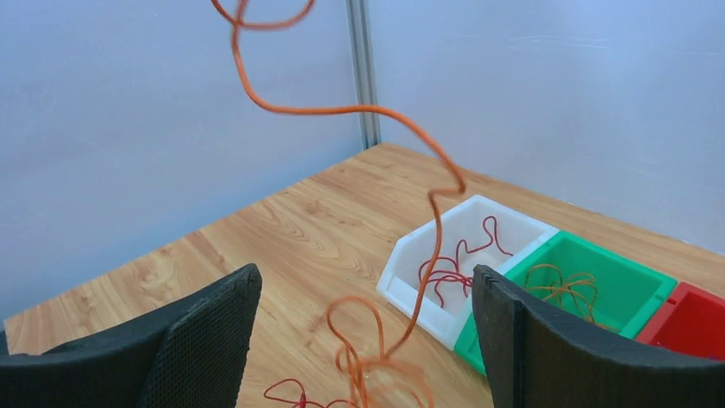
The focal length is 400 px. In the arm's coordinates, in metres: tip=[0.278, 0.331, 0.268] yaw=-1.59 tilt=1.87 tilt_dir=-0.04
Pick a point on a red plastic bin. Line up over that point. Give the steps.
Red plastic bin: at (702, 327)
Spot straight below the gripper: below the image
Error right in the image ≈ 0.282 m
Error up in the image ≈ 0.141 m
Image right, in the arm's axes = (cos(yaw), sin(yaw)) = (cos(-1.59), sin(-1.59)) = (-0.019, -1.000)
Image up, in the arm's axes = (-sin(yaw), cos(yaw)) = (1.000, -0.019)
Move = error right × image right + error up × image up = 0.282 × (-0.019, -1.000) + 0.141 × (1.000, -0.019) = (0.136, -0.285) m
New position = tip + move = (0.278, 0.331) + (0.136, -0.285) = (0.414, 0.046) m
Distance to move = √(0.136² + (-0.285)²) = 0.316 m
Already lined up (within 0.02 m)? 0.316 ≥ 0.02, so no
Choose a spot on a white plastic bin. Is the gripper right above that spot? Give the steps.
White plastic bin: at (525, 233)
Spot straight below the gripper: below the image
Error right in the image ≈ 0.161 m
Error up in the image ≈ 0.282 m
Image right, in the arm's axes = (cos(yaw), sin(yaw)) = (cos(-1.59), sin(-1.59)) = (-0.019, -1.000)
Image up, in the arm's axes = (-sin(yaw), cos(yaw)) = (1.000, -0.019)
Move = error right × image right + error up × image up = 0.161 × (-0.019, -1.000) + 0.282 × (1.000, -0.019) = (0.279, -0.166) m
New position = tip + move = (0.278, 0.331) + (0.279, -0.166) = (0.557, 0.165) m
Distance to move = √(0.279² + (-0.166)²) = 0.325 m
Lined up (within 0.02 m)? 0.325 ≥ 0.02, so no
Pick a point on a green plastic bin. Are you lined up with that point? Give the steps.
Green plastic bin: at (635, 287)
Spot straight below the gripper: below the image
Error right in the image ≈ 0.242 m
Error up in the image ≈ 0.186 m
Image right, in the arm's axes = (cos(yaw), sin(yaw)) = (cos(-1.59), sin(-1.59)) = (-0.019, -1.000)
Image up, in the arm's axes = (-sin(yaw), cos(yaw)) = (1.000, -0.019)
Move = error right × image right + error up × image up = 0.242 × (-0.019, -1.000) + 0.186 × (1.000, -0.019) = (0.181, -0.246) m
New position = tip + move = (0.278, 0.331) + (0.181, -0.246) = (0.459, 0.085) m
Distance to move = √(0.181² + (-0.246)²) = 0.305 m
Lined up (within 0.02 m)? 0.305 ≥ 0.02, so no
